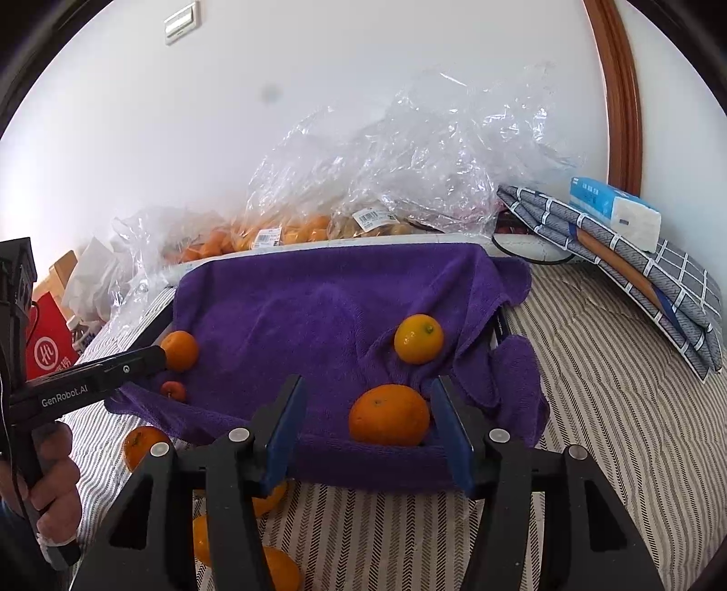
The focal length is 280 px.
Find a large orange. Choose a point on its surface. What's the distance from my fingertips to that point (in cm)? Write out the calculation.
Where the fingertips would meet: at (370, 386), depth ~ 12.9 cm
Large orange: at (420, 335), depth ~ 17.5 cm
Forward = object depth - fingertip depth = 17.5 - 12.9 = 4.6 cm
Right of the fingertips ~ 3.2 cm
Down from the fingertips ~ -2.0 cm
Total distance = sqrt(forward**2 + right**2 + down**2) = sqrt(4.6**2 + 3.2**2 + (-2.0)**2) = 5.9 cm
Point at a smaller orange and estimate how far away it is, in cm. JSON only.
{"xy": [180, 348], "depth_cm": 20.6}
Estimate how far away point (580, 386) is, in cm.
14.9
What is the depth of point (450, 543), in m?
0.096
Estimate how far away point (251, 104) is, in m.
0.350
